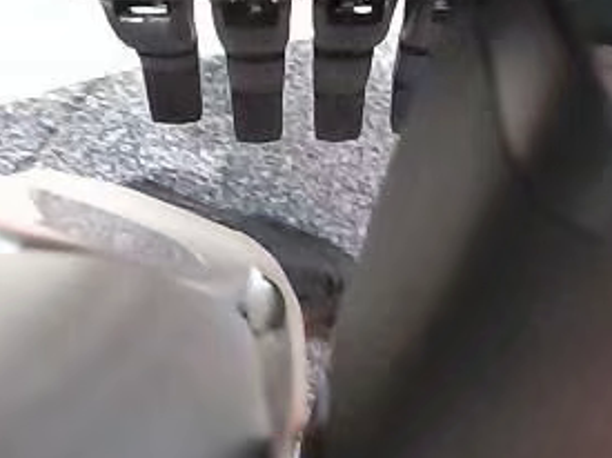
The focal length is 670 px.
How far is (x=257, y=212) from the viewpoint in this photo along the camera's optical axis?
49.7 cm

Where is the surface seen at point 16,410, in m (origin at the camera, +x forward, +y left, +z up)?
(0.073, 0.031, -0.020)

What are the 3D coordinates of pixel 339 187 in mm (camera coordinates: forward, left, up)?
(492, -24, 30)

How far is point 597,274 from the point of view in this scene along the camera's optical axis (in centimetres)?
5.9

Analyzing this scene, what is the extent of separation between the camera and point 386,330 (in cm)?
8.2

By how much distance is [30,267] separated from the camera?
0.08 m

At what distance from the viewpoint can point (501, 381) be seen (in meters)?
0.07

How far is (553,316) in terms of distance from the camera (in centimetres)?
6.4

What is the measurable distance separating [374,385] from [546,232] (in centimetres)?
3.6

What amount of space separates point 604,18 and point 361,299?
0.05 m

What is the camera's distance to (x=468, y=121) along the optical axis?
6.3cm

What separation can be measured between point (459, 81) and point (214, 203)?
439mm

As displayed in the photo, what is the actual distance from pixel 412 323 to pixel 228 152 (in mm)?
422

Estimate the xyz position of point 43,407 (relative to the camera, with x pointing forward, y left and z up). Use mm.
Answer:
(77, 30, -20)

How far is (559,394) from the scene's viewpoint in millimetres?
71

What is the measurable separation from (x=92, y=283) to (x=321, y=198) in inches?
16.08

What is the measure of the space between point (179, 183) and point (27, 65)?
0.14 meters

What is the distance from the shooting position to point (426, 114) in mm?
72
